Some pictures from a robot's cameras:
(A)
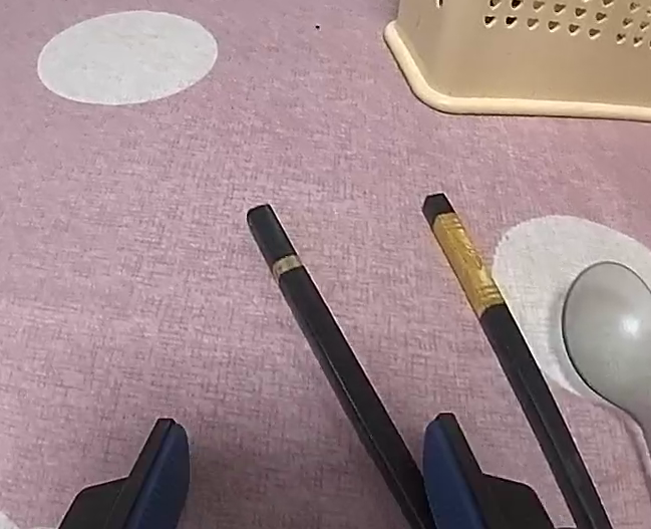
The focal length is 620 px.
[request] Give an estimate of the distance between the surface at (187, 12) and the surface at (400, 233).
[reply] About 14.4 centimeters
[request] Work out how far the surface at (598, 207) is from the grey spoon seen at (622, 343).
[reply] About 6.7 centimeters
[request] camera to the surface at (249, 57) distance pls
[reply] About 22.4 centimeters
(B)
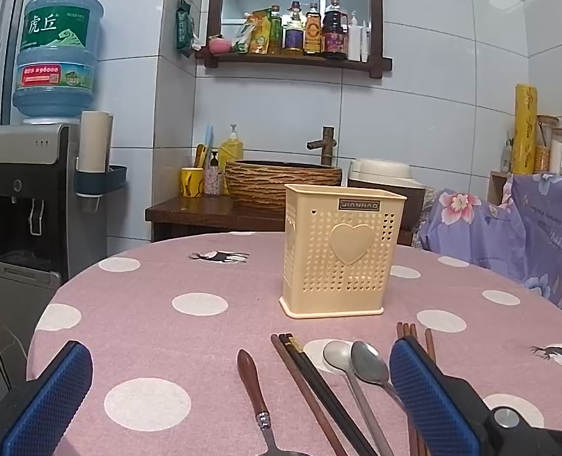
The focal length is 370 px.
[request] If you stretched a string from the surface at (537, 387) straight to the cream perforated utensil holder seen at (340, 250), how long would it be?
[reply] About 28.2 centimeters
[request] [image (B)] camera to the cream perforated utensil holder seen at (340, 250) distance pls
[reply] About 43.3 centimeters
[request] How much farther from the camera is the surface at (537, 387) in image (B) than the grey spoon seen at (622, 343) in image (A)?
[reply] 15.0 centimeters
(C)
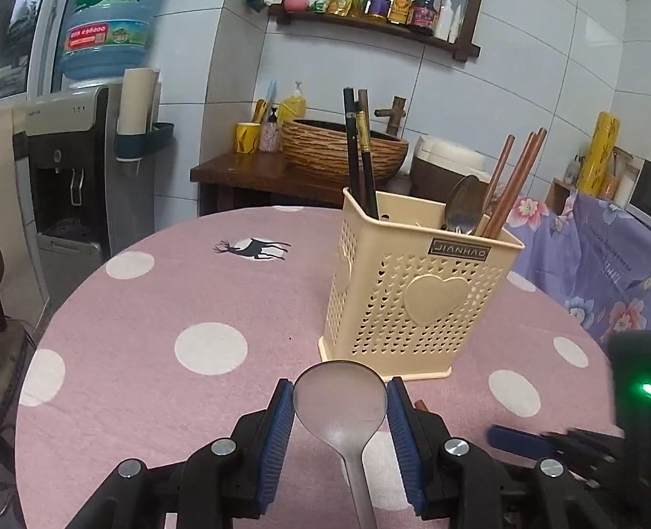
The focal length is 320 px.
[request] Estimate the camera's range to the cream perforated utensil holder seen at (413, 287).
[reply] About 22.6 centimeters
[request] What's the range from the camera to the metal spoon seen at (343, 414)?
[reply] About 11.1 centimeters
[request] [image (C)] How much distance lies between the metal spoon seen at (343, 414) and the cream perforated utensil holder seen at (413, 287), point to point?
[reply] About 13.4 centimeters
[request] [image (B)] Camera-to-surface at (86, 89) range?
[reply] About 93.8 centimeters
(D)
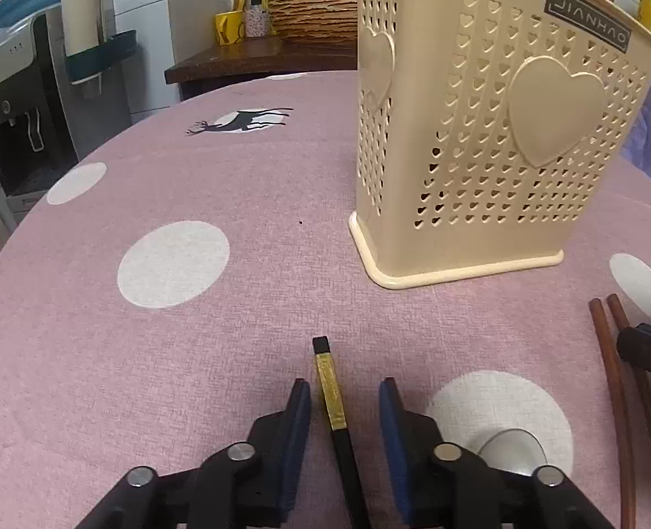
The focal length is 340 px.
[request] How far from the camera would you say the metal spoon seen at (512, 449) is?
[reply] About 9.3 centimeters
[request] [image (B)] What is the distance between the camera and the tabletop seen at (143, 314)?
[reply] About 41.3 centimeters
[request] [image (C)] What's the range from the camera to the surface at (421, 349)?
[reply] About 26.8 centimeters
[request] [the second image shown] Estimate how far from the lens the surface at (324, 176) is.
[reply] About 109.4 centimeters
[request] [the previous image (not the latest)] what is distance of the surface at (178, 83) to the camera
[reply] About 75.9 centimeters
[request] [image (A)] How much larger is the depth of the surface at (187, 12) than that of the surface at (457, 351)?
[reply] About 9.1 centimeters
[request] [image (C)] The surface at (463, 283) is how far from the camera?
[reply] About 23.2 centimeters
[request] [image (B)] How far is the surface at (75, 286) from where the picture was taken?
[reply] About 46.1 centimeters
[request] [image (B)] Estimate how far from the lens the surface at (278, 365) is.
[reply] About 33.8 centimeters
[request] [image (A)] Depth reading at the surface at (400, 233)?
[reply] About 17.4 centimeters
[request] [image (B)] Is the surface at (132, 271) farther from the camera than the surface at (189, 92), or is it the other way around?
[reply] The surface at (189, 92)
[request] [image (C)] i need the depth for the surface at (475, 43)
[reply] About 92.5 centimeters
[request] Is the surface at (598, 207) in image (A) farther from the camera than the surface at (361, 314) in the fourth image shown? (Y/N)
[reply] Y
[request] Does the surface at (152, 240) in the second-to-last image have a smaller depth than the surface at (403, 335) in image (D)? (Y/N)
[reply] N
